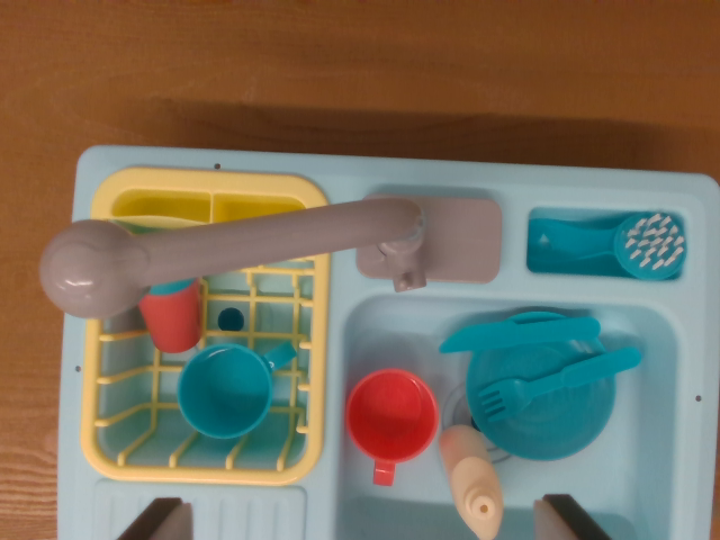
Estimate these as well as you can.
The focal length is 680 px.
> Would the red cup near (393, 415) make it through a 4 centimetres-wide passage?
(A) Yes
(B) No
(B)
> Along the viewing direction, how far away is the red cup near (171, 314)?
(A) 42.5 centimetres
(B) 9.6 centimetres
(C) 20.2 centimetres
(A)
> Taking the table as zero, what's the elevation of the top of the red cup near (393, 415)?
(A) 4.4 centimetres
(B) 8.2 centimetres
(B)
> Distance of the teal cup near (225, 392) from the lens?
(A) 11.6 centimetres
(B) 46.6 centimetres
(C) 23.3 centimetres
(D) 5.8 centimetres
(B)
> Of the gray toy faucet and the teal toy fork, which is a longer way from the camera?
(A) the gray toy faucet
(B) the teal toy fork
(B)
